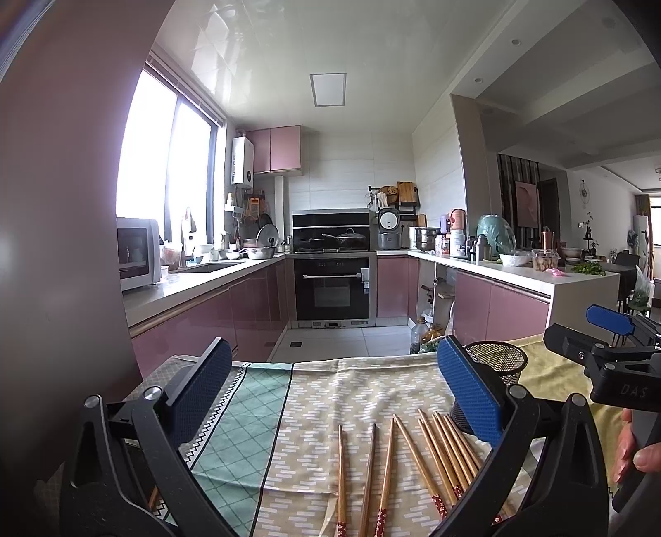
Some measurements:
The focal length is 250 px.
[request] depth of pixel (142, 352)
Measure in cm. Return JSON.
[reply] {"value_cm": 49.6}
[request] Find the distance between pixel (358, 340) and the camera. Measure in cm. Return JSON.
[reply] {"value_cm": 230.3}
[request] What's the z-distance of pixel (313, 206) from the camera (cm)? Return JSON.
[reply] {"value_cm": 301.5}
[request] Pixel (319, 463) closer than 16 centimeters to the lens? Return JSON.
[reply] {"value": false}
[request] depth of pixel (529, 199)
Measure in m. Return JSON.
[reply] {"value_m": 2.942}
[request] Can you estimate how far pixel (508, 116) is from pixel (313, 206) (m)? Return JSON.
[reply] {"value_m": 2.690}
